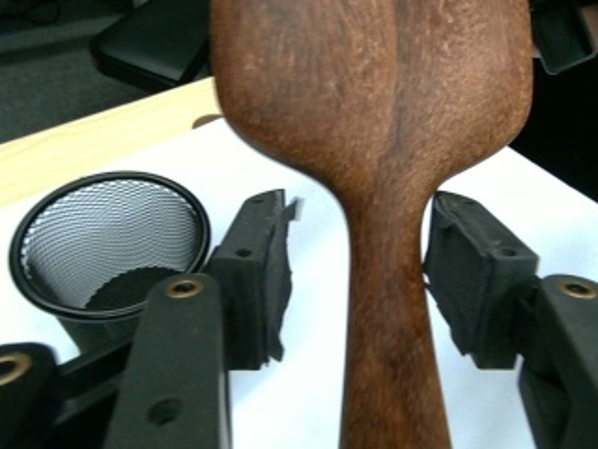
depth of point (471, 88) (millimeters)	93
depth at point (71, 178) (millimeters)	376
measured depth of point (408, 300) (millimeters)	87
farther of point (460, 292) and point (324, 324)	point (324, 324)
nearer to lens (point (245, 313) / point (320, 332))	point (245, 313)
